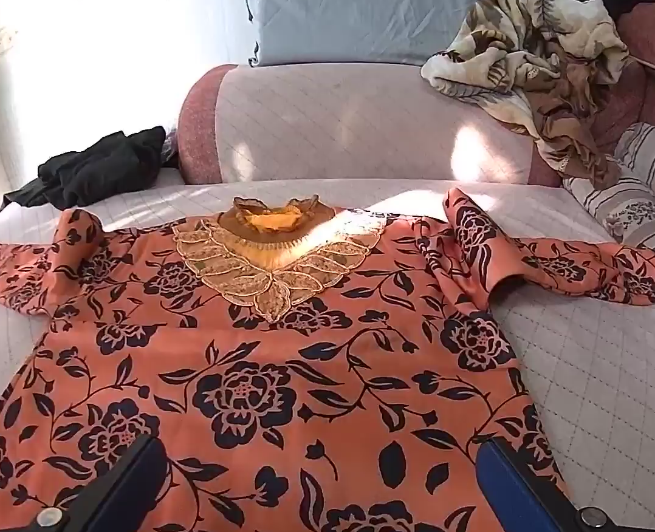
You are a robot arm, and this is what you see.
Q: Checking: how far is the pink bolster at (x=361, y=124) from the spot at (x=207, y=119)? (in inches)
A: 11.5
